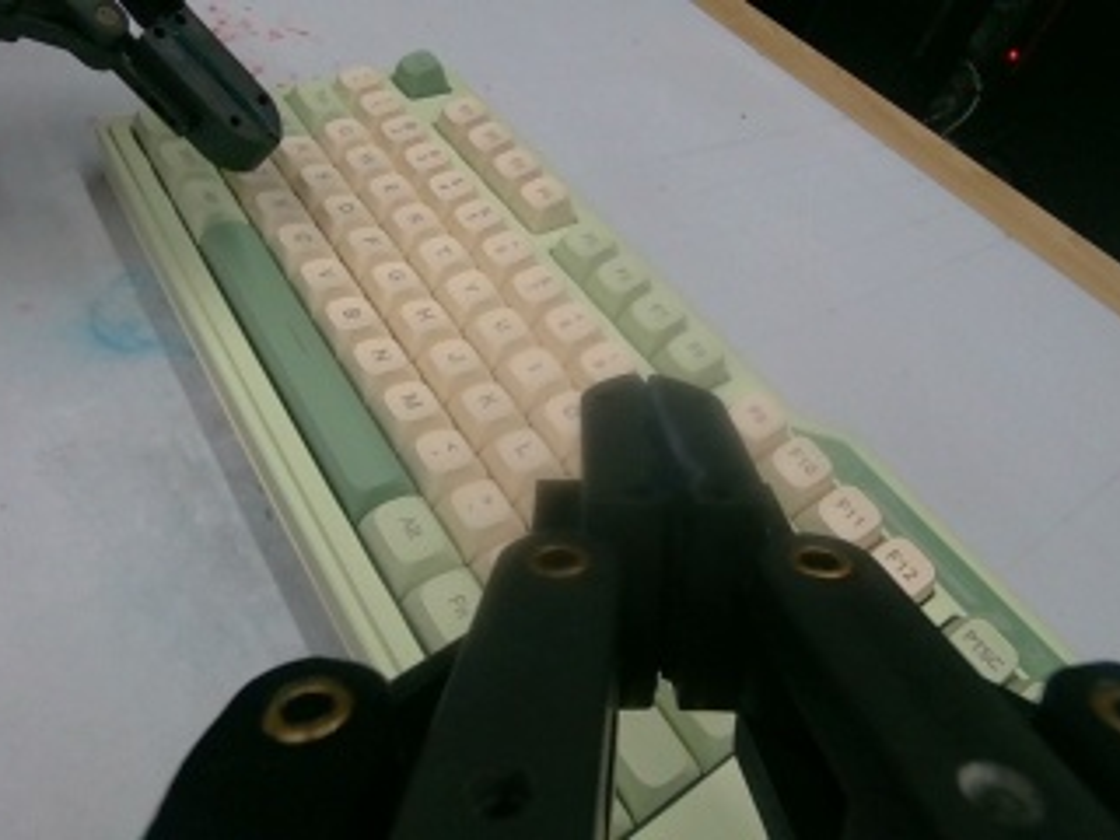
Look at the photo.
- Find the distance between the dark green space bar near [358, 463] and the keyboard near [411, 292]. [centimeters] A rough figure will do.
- Somewhere around 7cm.
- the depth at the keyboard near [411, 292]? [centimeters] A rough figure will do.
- The keyboard near [411, 292] sits about 24cm away.
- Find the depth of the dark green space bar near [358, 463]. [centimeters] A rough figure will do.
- 19cm from the camera.
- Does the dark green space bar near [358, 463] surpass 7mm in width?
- yes
